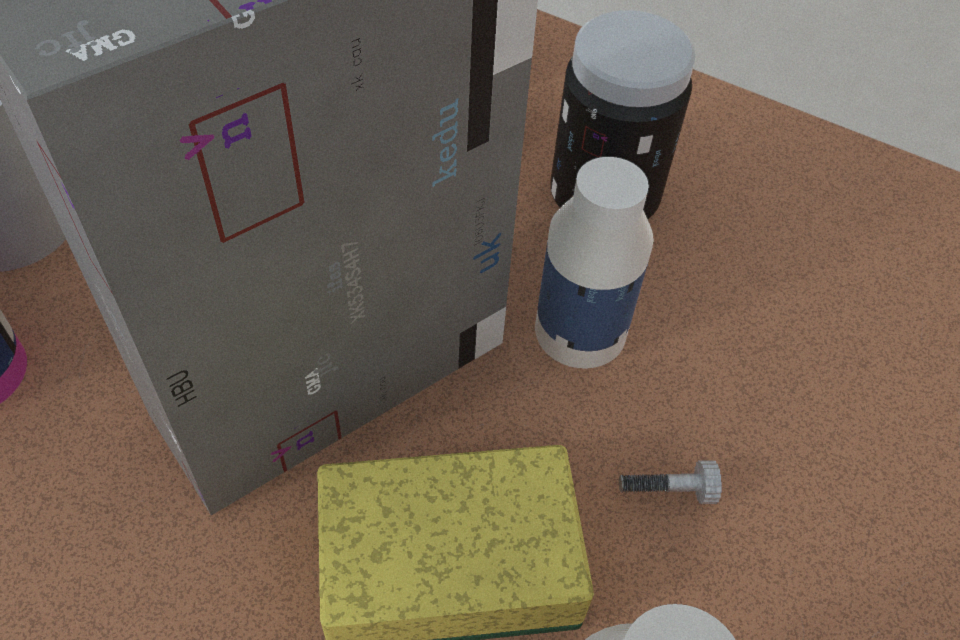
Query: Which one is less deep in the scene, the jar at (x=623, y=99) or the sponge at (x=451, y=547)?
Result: The sponge sits closer.
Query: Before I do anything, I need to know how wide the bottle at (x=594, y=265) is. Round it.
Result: 0.04 m, roughly.
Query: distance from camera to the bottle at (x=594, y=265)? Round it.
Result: About 0.41 m.
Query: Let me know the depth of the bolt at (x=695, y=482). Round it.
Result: About 0.42 m from the camera.
